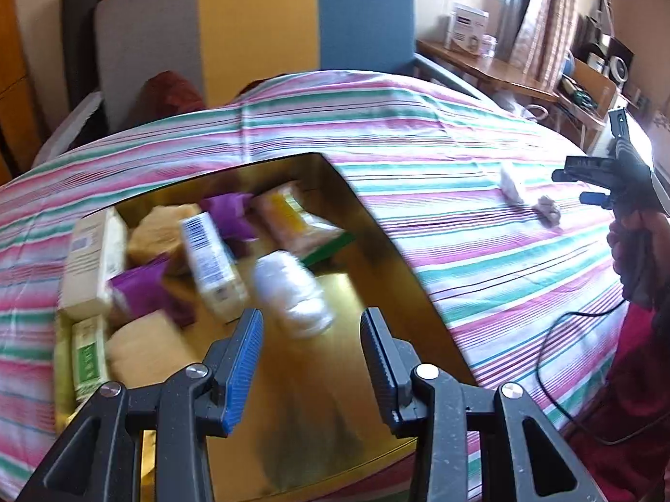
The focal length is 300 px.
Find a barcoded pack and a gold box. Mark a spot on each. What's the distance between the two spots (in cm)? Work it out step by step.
Barcoded pack: pixel (214, 266), depth ≈ 19.5 cm
Gold box: pixel (395, 266), depth ≈ 22.3 cm
Gap across the image ≈ 13.1 cm
Depth gap = 22.3 - 19.5 = 2.8 cm
Straight-line distance = √(gap across the image² + depth gap²) = √(13.1² + 2.8²) = 13.4 cm
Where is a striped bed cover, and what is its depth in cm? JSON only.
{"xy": [486, 199], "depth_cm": 36.3}
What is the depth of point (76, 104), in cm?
76.3
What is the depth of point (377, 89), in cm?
47.8
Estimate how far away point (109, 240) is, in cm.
21.9
